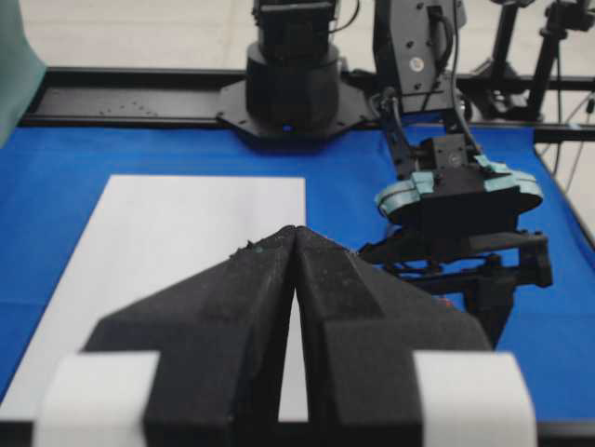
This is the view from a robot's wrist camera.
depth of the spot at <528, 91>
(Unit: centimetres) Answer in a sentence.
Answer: Relative to the camera, the spot at <528, 91> sits at a depth of 79.9 cm.
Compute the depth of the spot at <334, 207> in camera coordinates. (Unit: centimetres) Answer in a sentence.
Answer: The distance between the lens and the spot at <334, 207> is 58.1 cm.
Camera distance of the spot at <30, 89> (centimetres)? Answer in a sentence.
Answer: The spot at <30, 89> sits 74.1 cm from the camera.
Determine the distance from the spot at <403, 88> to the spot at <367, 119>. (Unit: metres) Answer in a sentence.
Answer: Taking depth into account, the spot at <403, 88> and the spot at <367, 119> are 0.256 m apart.
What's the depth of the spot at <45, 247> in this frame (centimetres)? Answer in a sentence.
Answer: The spot at <45, 247> has a depth from the camera of 52.4 cm.
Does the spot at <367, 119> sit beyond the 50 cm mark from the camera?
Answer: Yep.
